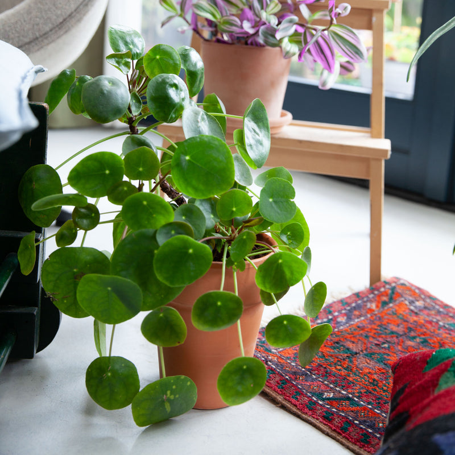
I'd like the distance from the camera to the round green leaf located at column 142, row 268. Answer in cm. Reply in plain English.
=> It's roughly 104.9 cm from the lens.
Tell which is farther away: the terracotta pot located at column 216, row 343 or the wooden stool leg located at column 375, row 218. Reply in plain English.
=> The wooden stool leg lies farther out.
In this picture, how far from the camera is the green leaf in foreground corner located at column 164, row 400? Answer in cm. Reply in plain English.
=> The green leaf in foreground corner located at column 164, row 400 sits about 111.6 cm away.
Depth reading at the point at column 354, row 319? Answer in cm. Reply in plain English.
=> 155.7 cm or so.
